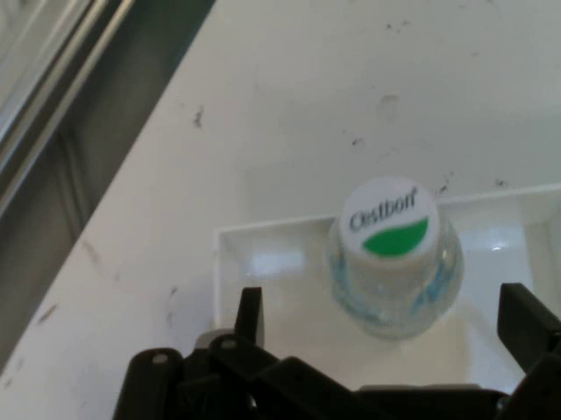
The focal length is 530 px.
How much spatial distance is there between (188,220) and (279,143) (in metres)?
0.089

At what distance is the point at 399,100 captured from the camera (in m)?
0.380

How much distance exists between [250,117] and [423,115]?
0.127 meters

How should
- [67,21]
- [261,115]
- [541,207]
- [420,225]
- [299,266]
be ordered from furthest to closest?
[67,21], [261,115], [299,266], [541,207], [420,225]

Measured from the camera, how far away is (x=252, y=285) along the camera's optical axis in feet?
1.172

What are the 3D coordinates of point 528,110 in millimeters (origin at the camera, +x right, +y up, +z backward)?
(165, 66, -357)

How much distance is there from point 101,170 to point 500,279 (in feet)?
1.803

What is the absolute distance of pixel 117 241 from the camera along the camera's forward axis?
0.398 m

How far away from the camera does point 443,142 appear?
0.364m

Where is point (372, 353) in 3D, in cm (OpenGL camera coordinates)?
(5.7, -9.1, -33.5)

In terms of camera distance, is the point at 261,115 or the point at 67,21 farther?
the point at 67,21

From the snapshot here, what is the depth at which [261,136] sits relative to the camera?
15.57 inches

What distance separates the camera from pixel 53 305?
39.7 cm

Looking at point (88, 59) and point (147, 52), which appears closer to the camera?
point (88, 59)

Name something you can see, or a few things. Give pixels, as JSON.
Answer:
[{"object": "water bottle", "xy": [395, 258]}]

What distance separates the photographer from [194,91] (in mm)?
419

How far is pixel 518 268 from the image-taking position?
1.082 feet

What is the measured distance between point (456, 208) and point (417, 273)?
0.437 ft
